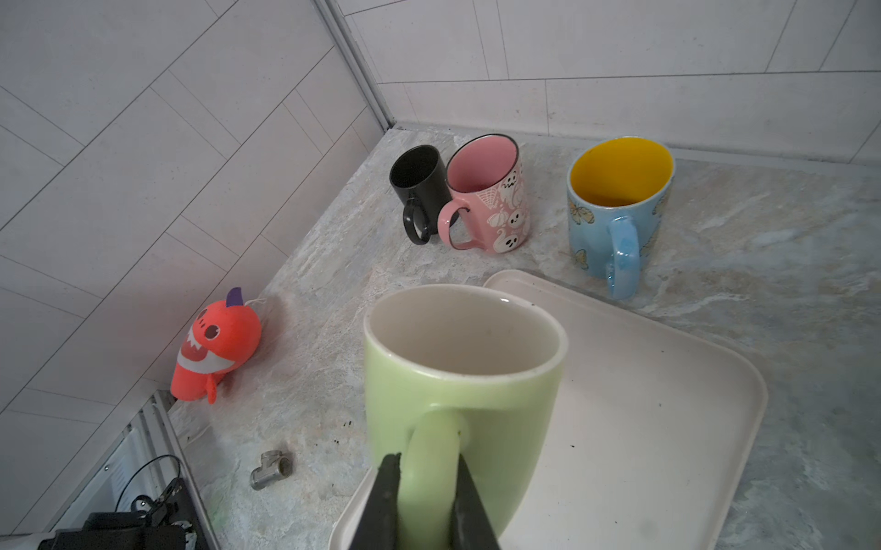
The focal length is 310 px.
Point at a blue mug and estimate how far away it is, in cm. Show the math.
Pixel: (616, 209)
Edge pixels: (567, 199), (657, 227)
Size in the image = √((657 − 567)² + (227 − 199)²) = 94 px
Actual size ≈ 8.3 cm
Distance = focal length × actual size ÷ size in the image = 310 × 8.3 ÷ 94 = 27.4 cm
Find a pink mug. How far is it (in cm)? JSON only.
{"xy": [496, 200], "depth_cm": 34.8}
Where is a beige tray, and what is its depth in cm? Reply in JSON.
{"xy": [668, 404], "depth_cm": 28.0}
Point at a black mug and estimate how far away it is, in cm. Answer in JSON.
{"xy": [418, 186], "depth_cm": 42.2}
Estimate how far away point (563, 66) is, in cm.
42.7
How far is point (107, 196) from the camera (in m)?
0.473
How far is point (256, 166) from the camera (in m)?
0.602
